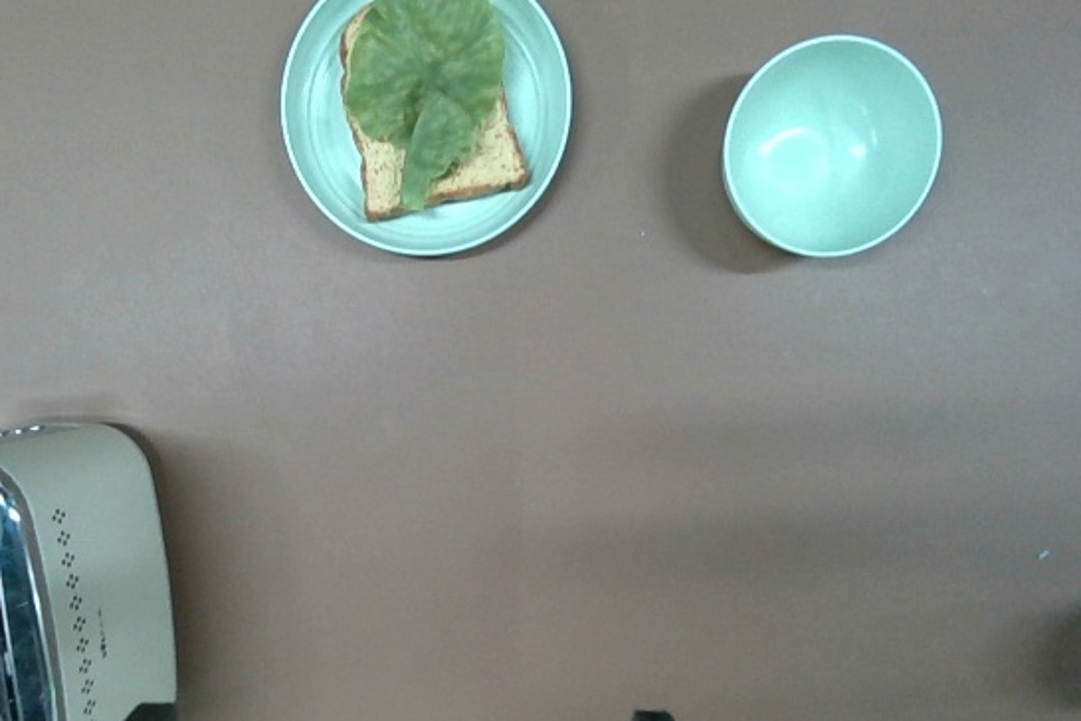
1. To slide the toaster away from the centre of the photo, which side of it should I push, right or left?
right
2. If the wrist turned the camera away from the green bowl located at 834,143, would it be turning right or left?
left
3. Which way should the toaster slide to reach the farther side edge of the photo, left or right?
right
